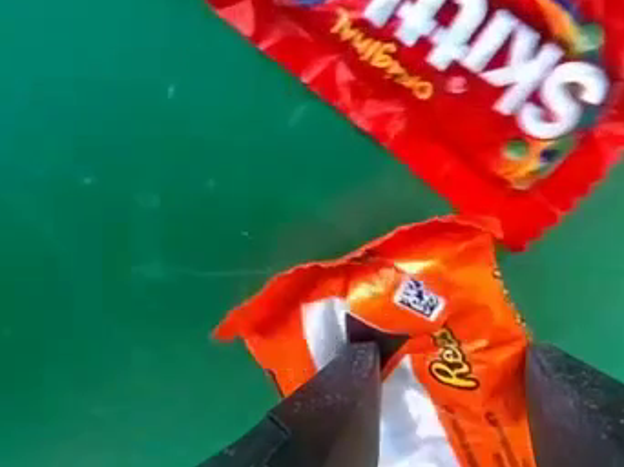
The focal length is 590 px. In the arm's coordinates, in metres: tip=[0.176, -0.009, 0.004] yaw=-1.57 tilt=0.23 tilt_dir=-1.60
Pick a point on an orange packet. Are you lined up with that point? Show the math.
Orange packet: pixel (422, 360)
Spot straight below the gripper: (453, 367)
Offset right in the picture: about -0.007 m
Offset up in the picture: about 0.005 m
Picture right, in the arm's axes = (cos(yaw), sin(yaw)) = (cos(-1.57), sin(-1.57)) = (0.001, -1.000)
Picture up, in the arm's axes = (-sin(yaw), cos(yaw)) = (1.000, 0.001)
Move = offset right * picture right + offset up * picture up = -0.007 * (0.001, -1.000) + 0.005 * (1.000, 0.001) = (0.005, 0.007) m
Target = tip + move = (0.176, -0.009) + (0.005, 0.007) = (0.181, -0.002) m
Length of the move = sqrt(0.005^2 + 0.007^2) = 0.009 m
Lined up (within 0.02 m)? 0.009 < 0.02, so yes
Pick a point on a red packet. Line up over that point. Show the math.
Red packet: pixel (469, 41)
Spot straight below the gripper: (453, 367)
Offset right in the picture: about 0.001 m
Offset up in the picture: about 0.057 m
Picture right, in the arm's axes = (cos(yaw), sin(yaw)) = (cos(-1.57), sin(-1.57)) = (0.001, -1.000)
Picture up, in the arm's axes = (-sin(yaw), cos(yaw)) = (1.000, 0.001)
Move = offset right * picture right + offset up * picture up = 0.001 * (0.001, -1.000) + 0.057 * (1.000, 0.001) = (0.057, -0.001) m
Target = tip + move = (0.176, -0.009) + (0.057, -0.001) = (0.233, -0.010) m
Length of the move = sqrt(0.057^2 + (-0.001)^2) = 0.057 m
Lined up to begin with (within 0.02 m)? 0.057 >= 0.02, so no
